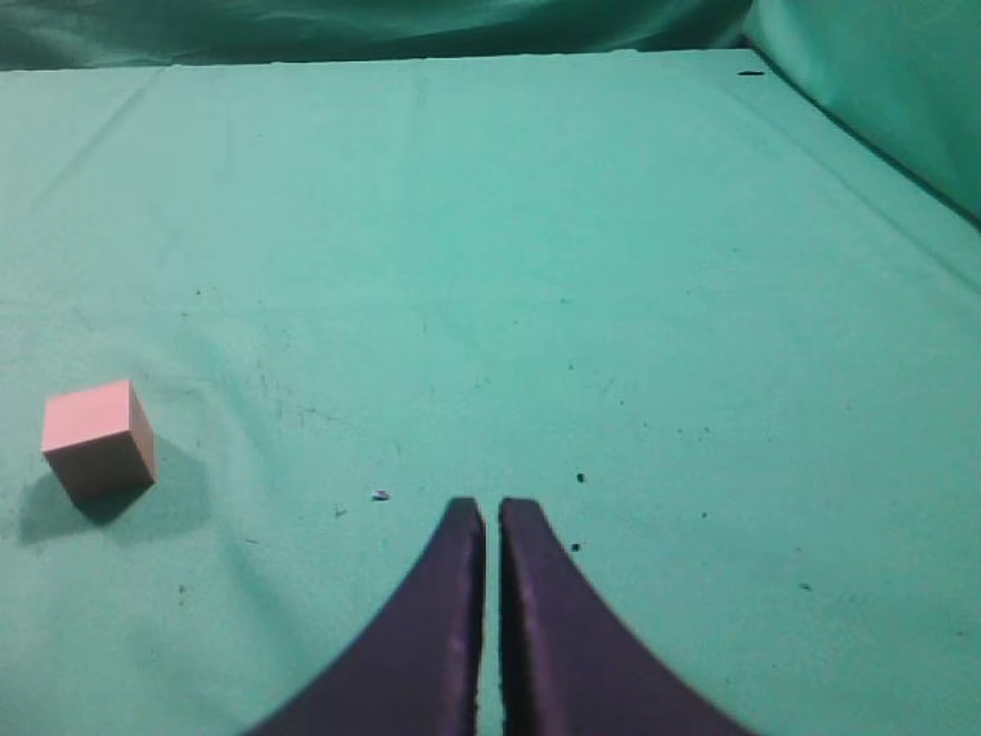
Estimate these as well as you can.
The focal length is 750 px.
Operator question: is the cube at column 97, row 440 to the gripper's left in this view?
Yes.
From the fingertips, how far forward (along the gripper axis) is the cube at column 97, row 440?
124 millimeters.
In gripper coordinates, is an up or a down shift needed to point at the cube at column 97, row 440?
Down.
